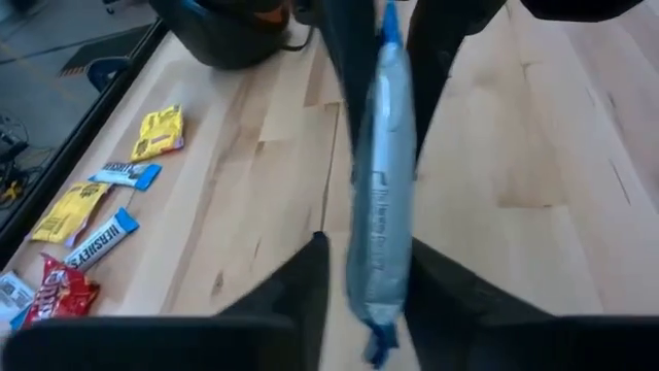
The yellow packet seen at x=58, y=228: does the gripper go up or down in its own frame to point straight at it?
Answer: down
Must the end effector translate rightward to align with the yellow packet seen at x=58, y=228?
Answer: no
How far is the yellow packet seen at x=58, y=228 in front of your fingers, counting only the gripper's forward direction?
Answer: 0.218 metres
